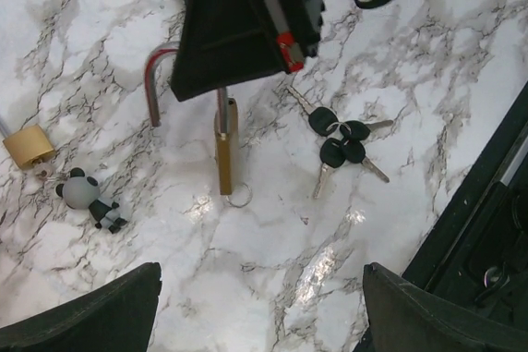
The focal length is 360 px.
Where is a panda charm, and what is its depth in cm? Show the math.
Pixel: (80, 191)
Endpoints: (68, 179), (119, 230)
Apparent size = sqrt((119 - 68)**2 + (230 - 179)**2) = 72 px
Real size ~ 5.5 cm
Distance from the camera = focal length * real size / apparent size = 360 * 5.5 / 72 = 27.5 cm
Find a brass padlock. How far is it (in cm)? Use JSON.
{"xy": [29, 147], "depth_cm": 28.6}
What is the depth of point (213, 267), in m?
0.316
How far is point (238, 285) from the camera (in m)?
0.318
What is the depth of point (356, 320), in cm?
33.6
